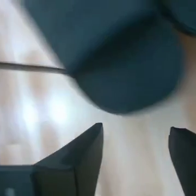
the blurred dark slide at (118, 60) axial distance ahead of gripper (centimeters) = 5
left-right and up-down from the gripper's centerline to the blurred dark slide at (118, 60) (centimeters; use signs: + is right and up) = [-1, 3]
